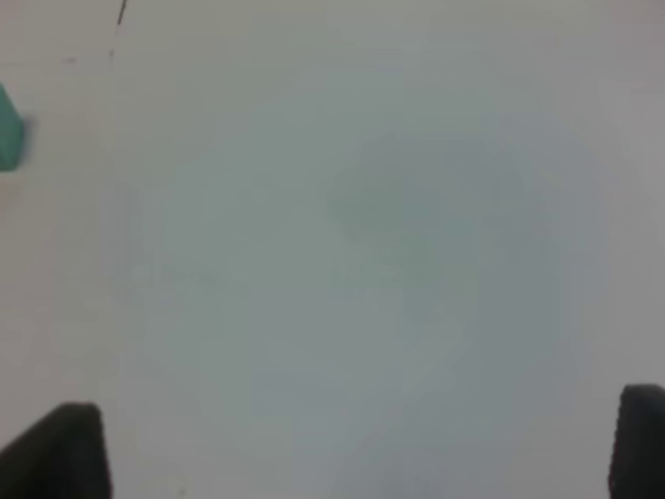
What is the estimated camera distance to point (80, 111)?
1.634ft

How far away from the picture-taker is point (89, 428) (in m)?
0.11

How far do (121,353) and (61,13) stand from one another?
1.000 ft

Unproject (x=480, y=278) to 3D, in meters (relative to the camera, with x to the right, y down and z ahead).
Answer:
(0.085, 0.017, 0.416)

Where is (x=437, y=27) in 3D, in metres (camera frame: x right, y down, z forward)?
(0.078, -0.166, 0.543)

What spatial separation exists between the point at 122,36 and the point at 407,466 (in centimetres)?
37.8

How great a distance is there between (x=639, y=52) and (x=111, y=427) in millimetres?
432

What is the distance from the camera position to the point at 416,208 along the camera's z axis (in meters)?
0.45

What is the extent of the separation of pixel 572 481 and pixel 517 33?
12.96 inches

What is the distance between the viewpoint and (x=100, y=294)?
41.5 cm

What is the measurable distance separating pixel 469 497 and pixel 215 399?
0.14 meters

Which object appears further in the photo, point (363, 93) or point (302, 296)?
point (363, 93)

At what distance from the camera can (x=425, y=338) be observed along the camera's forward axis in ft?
1.30

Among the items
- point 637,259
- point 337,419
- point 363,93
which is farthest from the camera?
point 363,93

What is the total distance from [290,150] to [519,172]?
5.83 inches

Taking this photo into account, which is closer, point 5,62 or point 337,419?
point 337,419

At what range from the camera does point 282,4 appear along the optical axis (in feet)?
1.84

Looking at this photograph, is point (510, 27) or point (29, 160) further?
point (510, 27)

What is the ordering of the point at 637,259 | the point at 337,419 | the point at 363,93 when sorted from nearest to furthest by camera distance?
the point at 337,419, the point at 637,259, the point at 363,93

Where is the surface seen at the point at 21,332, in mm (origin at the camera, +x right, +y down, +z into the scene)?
(-171, 45, 401)

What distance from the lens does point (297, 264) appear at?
0.42 metres

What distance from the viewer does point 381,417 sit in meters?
0.37

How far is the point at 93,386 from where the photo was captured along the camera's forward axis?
0.38 metres
